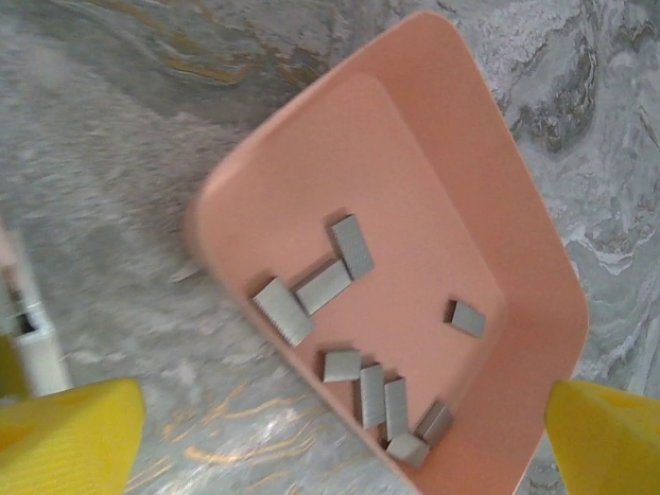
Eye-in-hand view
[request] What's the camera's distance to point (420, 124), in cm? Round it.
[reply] 20 cm
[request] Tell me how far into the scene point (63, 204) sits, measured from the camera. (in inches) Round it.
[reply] 5 in
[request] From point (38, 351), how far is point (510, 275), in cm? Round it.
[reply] 21 cm
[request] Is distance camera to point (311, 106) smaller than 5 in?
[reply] no
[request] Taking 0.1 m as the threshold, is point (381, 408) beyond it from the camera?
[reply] yes
